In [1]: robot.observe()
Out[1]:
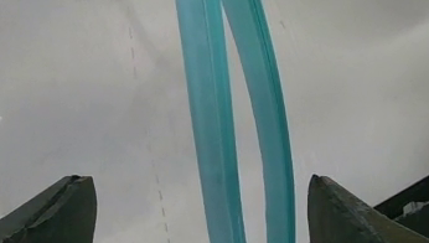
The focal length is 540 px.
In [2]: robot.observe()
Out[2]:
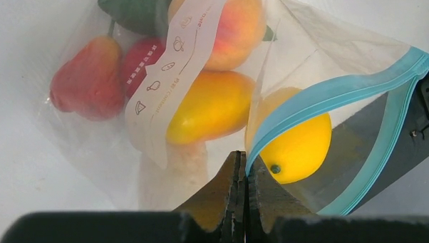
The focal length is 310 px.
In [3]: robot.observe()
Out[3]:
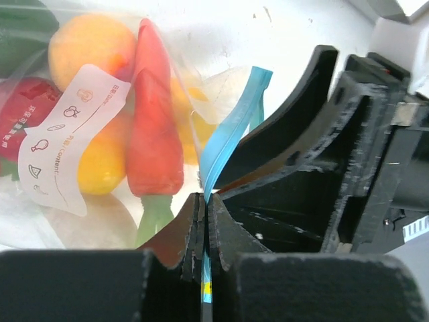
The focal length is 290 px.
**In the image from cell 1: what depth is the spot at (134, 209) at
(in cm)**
About 36.3 centimeters.

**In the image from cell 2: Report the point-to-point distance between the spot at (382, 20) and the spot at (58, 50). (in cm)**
~36.6 centimeters

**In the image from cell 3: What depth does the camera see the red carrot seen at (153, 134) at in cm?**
Estimated at 22.5 centimeters.

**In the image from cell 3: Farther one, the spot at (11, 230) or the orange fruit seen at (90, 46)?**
The spot at (11, 230) is the farther one.

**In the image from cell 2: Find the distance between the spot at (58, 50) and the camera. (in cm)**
About 31.8 centimeters.

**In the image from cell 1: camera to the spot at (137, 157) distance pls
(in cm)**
Roughly 36.1 centimeters.

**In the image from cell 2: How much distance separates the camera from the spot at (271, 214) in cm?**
I'd estimate 7.4 centimeters.

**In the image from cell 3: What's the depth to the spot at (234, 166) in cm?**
About 18.8 centimeters from the camera.

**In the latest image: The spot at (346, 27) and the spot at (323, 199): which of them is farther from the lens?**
It's the spot at (346, 27).

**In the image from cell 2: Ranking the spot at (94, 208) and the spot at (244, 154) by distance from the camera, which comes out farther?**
The spot at (94, 208) sits farther back.

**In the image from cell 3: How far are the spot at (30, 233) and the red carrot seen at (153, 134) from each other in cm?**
Close to 18.7 centimeters.

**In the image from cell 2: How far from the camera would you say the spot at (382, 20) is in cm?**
Around 36.2 centimeters.

